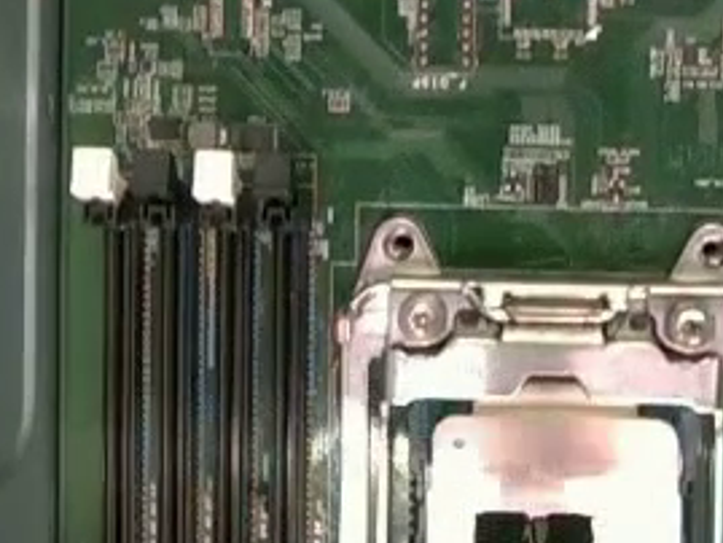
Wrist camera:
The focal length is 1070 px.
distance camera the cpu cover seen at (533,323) Approx. 7.3 in.
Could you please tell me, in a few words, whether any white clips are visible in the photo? Yes, there are two.
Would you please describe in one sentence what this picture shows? It shows a close-up of a green computer motherboard with a row of memory slots on the left and a metal-framed processor socket on the right.
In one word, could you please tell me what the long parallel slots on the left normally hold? Memory
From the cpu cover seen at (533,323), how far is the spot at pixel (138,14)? Approx. 3.5 in.
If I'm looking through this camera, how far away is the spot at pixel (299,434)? Approx. 7.8 in.
